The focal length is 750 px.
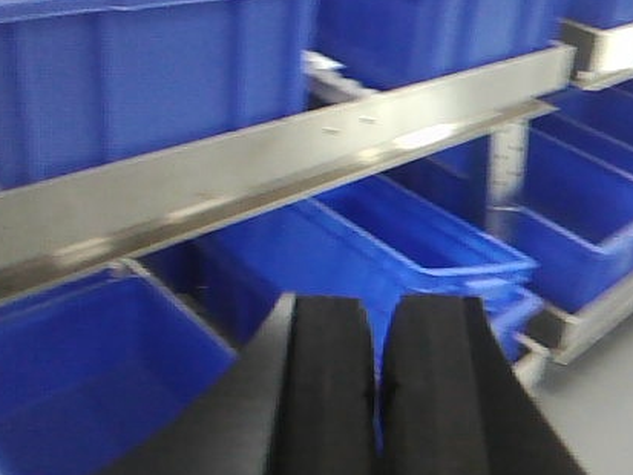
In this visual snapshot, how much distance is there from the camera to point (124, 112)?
26.23 inches

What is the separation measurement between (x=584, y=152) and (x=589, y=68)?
52.0 centimetres

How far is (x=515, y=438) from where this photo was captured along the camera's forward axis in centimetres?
8.5

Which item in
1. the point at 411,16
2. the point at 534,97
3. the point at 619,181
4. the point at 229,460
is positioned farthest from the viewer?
the point at 619,181

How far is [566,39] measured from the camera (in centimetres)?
124.5

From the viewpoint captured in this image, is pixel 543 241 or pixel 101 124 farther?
pixel 543 241

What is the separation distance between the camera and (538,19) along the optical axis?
41.79 inches

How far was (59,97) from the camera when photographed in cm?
61.8

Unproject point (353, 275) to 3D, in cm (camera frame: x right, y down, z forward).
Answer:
(5.1, 5.2, 106.0)

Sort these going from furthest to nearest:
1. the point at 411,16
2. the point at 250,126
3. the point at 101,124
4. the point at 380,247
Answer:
the point at 380,247
the point at 411,16
the point at 250,126
the point at 101,124

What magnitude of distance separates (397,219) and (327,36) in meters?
0.407

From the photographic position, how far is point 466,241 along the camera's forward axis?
121.8 centimetres

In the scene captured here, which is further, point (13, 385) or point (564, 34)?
point (564, 34)

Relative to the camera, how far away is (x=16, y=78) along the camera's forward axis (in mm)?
592

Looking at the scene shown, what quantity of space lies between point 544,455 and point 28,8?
1.886 feet

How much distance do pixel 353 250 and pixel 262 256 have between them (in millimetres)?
154

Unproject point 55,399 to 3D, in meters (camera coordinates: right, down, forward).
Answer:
(-0.340, 0.210, 1.034)

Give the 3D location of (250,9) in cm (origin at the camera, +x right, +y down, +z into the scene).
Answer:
(-6.1, -21.1, 69.2)

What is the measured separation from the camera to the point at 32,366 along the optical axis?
3.346 ft

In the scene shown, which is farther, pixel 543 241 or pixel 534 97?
pixel 543 241

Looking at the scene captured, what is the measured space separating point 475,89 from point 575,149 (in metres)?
0.793

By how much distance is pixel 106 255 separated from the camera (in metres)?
0.717
